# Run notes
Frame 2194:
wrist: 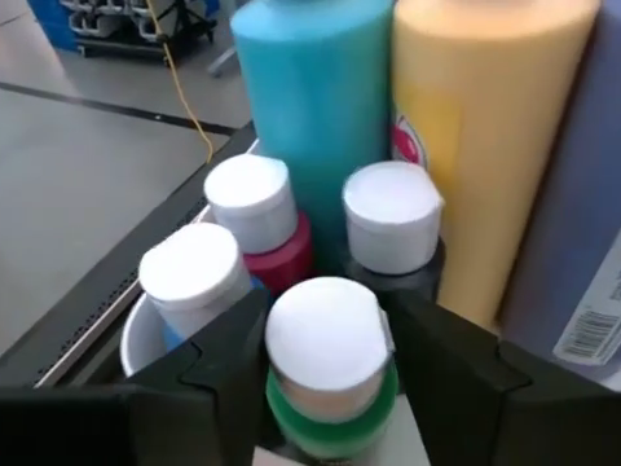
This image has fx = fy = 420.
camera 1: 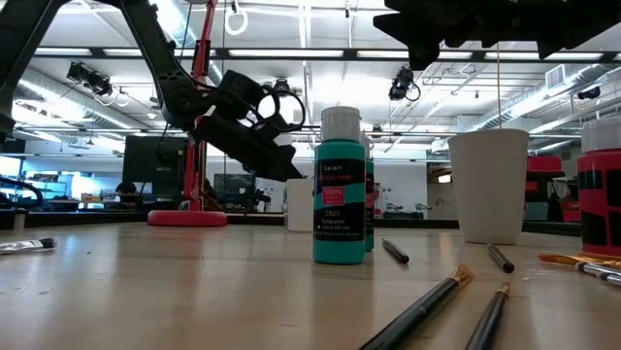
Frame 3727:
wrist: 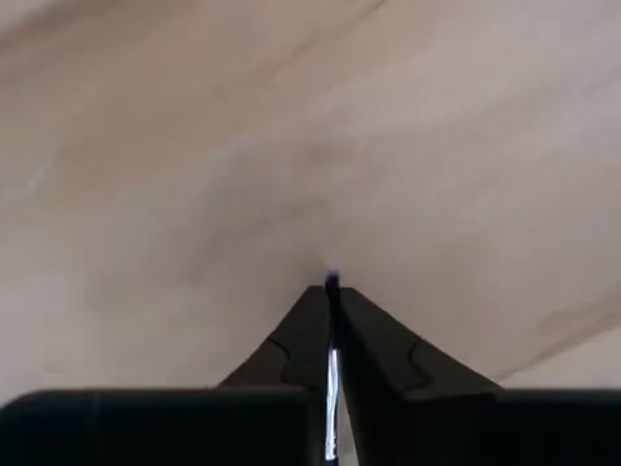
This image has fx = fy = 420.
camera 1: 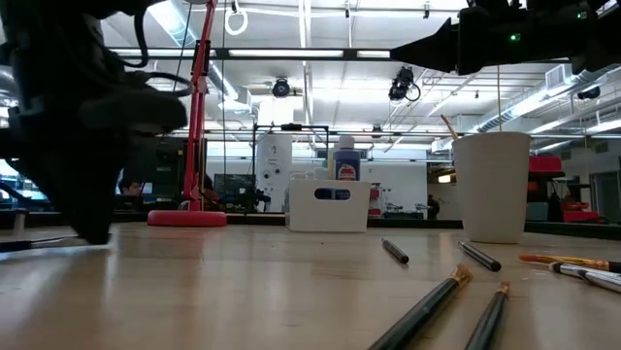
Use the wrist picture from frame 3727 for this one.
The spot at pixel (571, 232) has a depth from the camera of 0.12 meters.
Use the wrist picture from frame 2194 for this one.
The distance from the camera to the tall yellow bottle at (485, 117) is 0.11 meters.
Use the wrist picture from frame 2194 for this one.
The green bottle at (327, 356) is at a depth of 0.09 meters.
